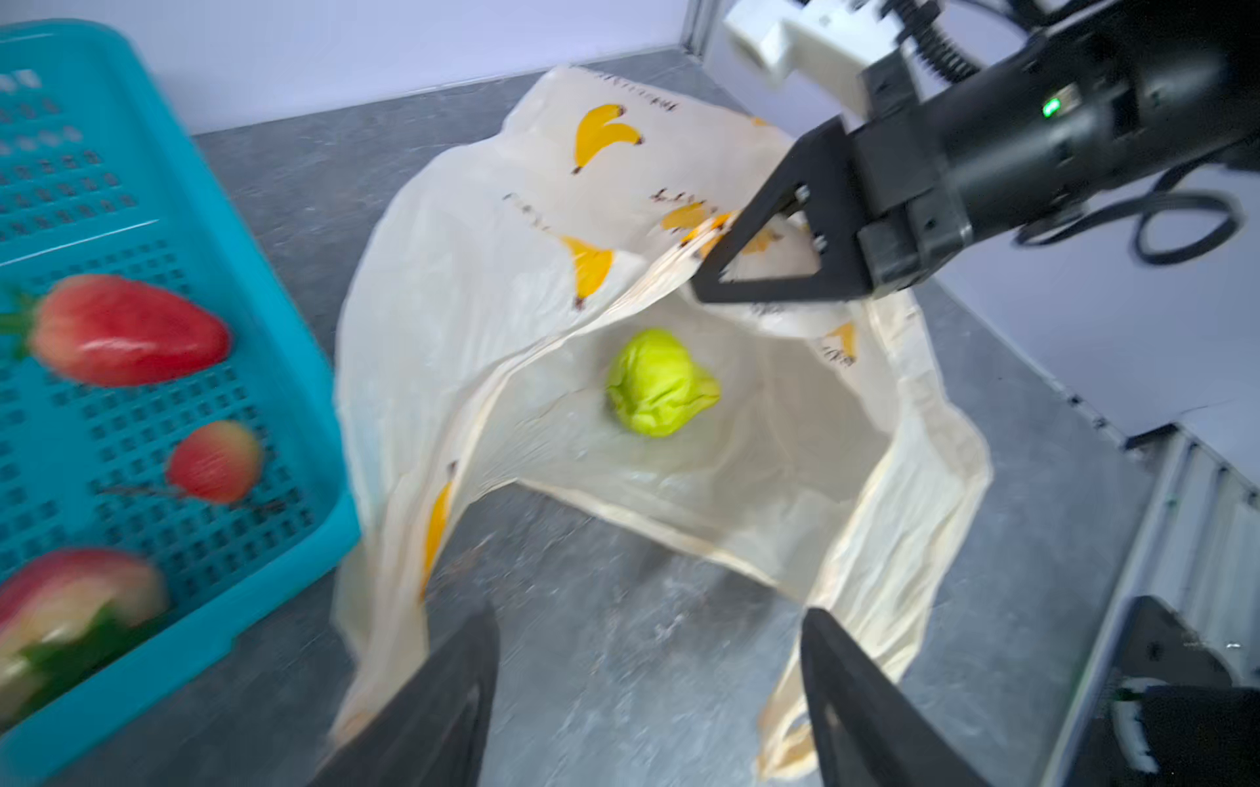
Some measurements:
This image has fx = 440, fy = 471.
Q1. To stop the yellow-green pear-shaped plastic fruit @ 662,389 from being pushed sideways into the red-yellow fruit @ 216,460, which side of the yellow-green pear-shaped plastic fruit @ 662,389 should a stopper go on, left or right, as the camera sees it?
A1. Left

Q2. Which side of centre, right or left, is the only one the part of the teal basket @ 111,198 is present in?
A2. Left

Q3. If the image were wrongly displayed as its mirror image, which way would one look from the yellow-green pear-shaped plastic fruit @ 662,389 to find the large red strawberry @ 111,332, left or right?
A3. Right

